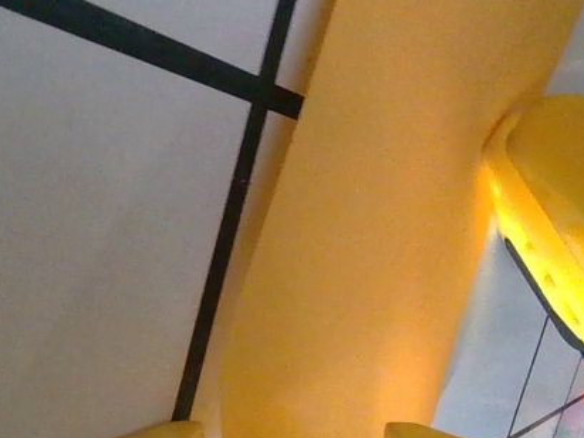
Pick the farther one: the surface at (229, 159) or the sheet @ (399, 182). The sheet @ (399, 182)
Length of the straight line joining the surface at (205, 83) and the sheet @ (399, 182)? About 2 inches
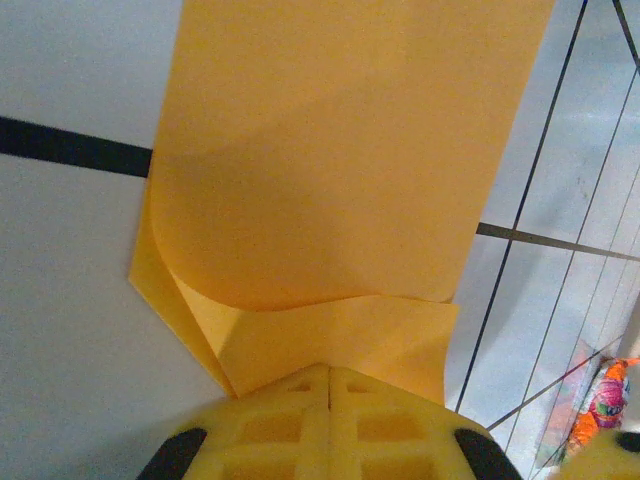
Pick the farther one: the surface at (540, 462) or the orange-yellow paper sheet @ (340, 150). The surface at (540, 462)
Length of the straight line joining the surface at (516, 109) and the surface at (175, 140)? About 4 inches
